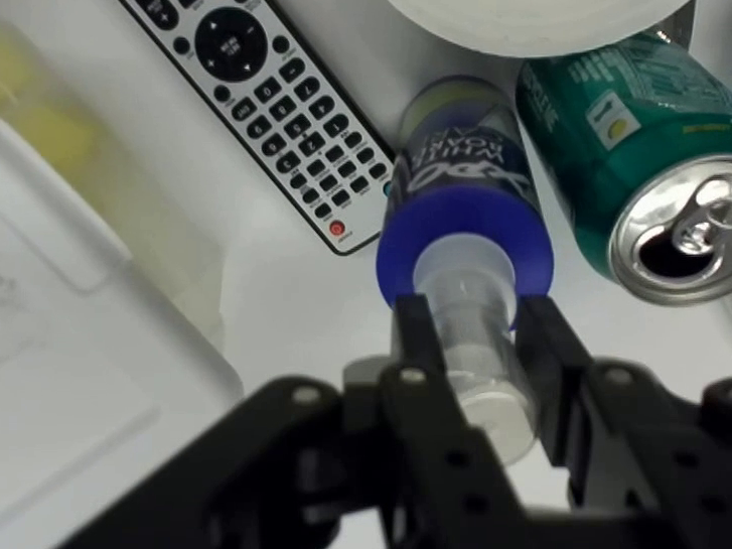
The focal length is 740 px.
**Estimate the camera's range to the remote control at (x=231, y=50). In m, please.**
0.295 m

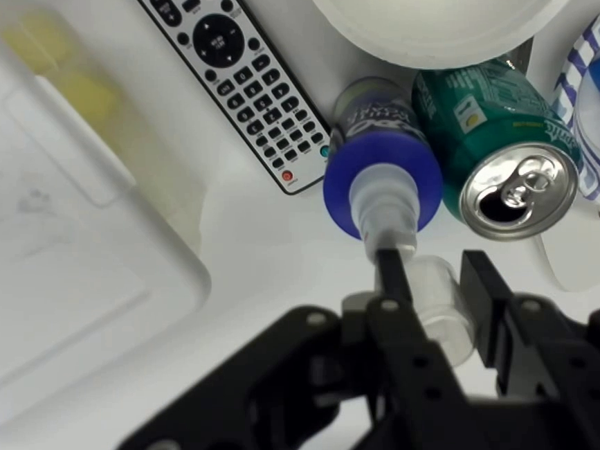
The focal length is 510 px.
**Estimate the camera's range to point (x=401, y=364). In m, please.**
0.095 m

